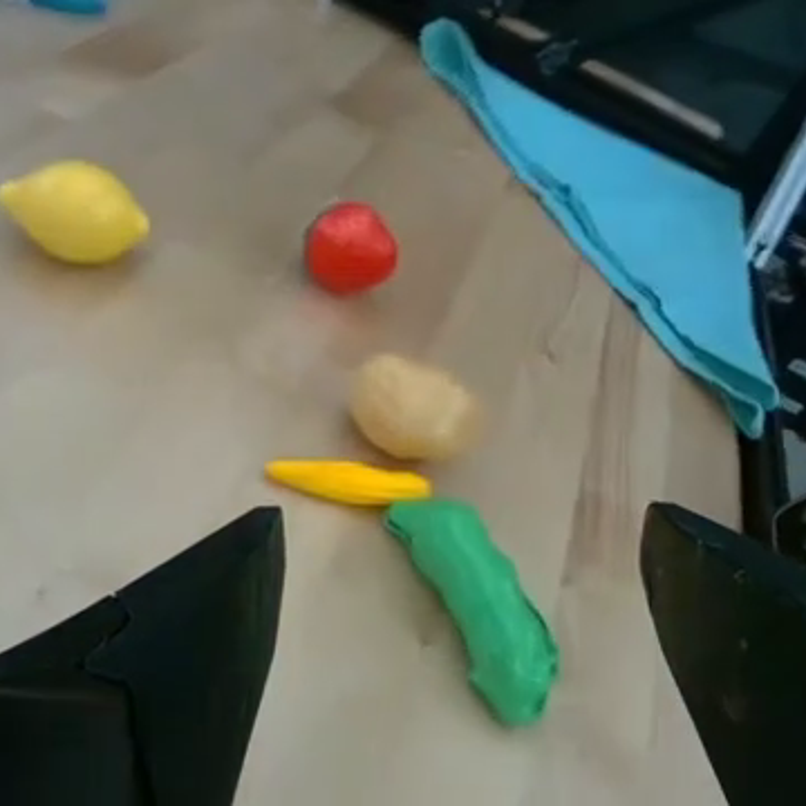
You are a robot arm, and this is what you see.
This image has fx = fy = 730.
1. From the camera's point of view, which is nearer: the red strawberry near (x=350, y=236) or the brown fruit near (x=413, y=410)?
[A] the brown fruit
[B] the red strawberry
[A]
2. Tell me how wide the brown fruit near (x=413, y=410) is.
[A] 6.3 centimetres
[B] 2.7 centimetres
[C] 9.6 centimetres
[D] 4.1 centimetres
[D]
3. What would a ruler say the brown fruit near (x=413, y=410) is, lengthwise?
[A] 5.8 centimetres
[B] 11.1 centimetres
[A]
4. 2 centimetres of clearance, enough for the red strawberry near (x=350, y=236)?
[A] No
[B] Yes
[A]
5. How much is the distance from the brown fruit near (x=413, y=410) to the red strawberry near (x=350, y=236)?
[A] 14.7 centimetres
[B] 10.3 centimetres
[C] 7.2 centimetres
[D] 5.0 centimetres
[B]
